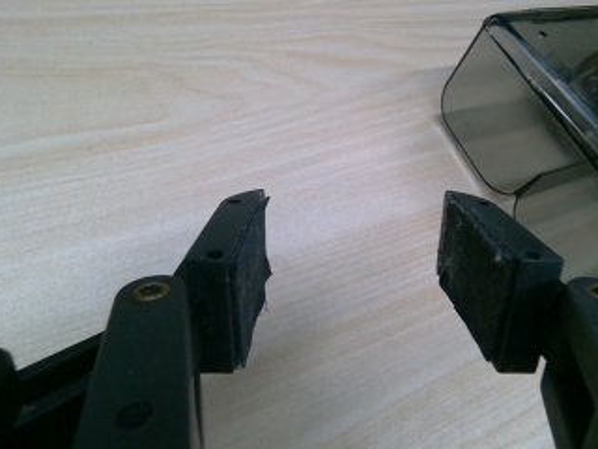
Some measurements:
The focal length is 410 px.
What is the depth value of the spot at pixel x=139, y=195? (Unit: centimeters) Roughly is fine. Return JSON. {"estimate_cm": 14}
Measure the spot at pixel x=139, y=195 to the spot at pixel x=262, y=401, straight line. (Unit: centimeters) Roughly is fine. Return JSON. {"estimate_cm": 8}
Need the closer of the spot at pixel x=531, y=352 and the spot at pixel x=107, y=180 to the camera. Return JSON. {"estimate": "spot at pixel x=531, y=352"}
